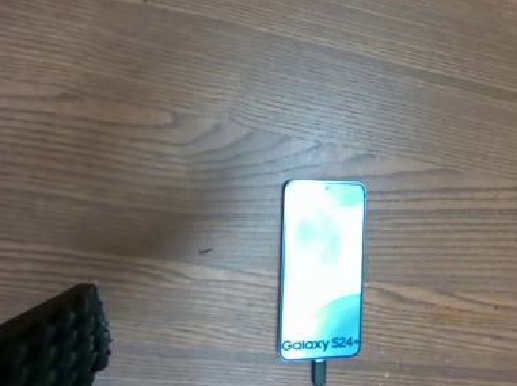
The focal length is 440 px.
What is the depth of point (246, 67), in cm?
38.9
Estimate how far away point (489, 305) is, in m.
0.444
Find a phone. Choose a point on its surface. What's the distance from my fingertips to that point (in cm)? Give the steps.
Where the fingertips would meet: pixel (312, 309), depth ≈ 9.5 cm
Phone: pixel (323, 205), depth ≈ 39.2 cm
Ahead = object depth - fingertip depth = 39.2 - 9.5 = 29.7 cm
Right of the fingertips ≈ 0.7 cm
Down from the fingertips ≈ 1.2 cm
Straight-line distance = √(ahead² + right² + down²) = √(29.7² + 0.7² + 1.2²) = 29.7 cm
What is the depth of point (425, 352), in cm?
42.3
